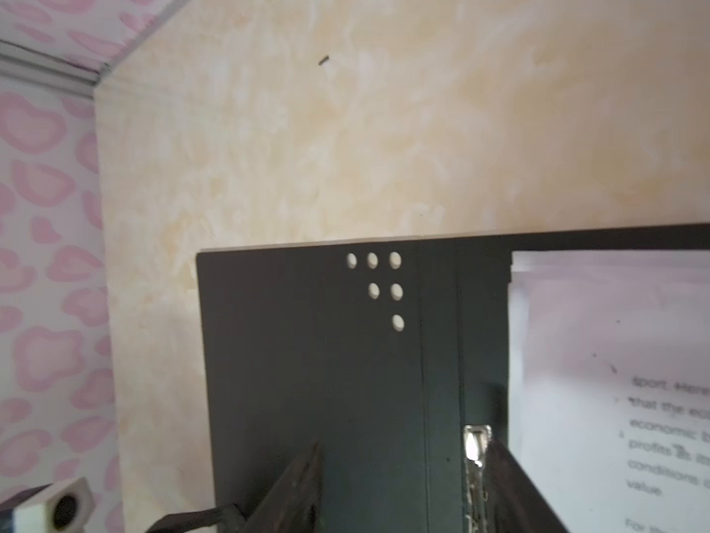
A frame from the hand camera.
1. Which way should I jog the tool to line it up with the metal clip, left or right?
Right
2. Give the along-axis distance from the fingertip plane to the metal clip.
~3.7 centimeters
